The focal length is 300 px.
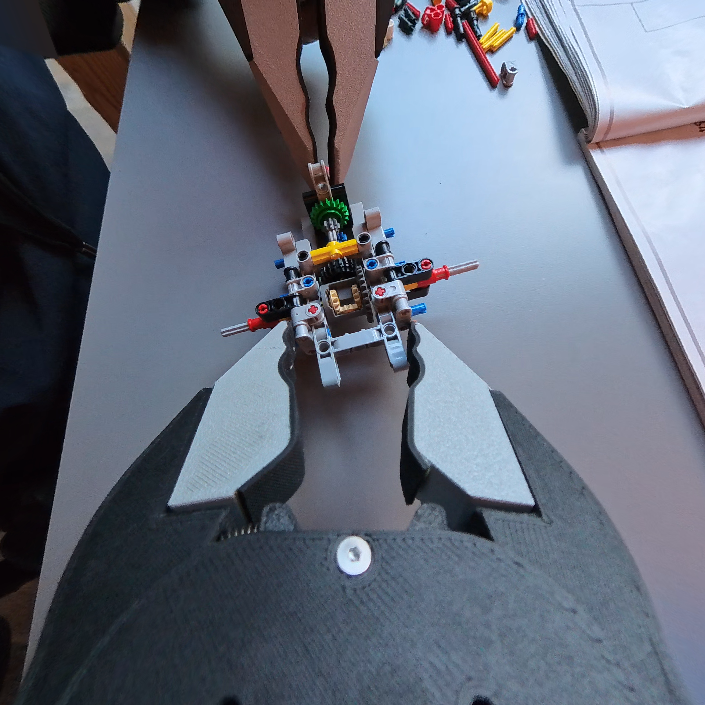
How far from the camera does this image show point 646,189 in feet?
0.588

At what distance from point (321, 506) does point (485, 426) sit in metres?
0.110

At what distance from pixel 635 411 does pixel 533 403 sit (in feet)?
0.165

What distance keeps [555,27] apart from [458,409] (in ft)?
0.969

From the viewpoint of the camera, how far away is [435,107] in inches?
8.34

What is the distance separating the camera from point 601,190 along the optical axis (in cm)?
18.7

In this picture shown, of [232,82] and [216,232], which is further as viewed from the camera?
[232,82]

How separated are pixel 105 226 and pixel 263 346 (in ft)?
0.624

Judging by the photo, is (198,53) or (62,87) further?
(62,87)

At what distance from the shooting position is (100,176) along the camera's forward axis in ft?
0.796

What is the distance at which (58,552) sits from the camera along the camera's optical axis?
159 mm

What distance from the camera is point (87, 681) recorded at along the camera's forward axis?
0.123 feet

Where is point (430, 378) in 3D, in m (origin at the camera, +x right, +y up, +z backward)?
(0.026, -0.008, -0.097)

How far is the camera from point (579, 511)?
0.060m

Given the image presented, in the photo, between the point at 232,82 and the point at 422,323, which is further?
the point at 232,82

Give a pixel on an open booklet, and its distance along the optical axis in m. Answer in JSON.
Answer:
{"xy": [629, 68], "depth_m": 0.187}

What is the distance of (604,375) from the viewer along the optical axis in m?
0.160

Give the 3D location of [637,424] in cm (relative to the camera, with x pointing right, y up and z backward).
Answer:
(14.7, -3.7, -15.3)
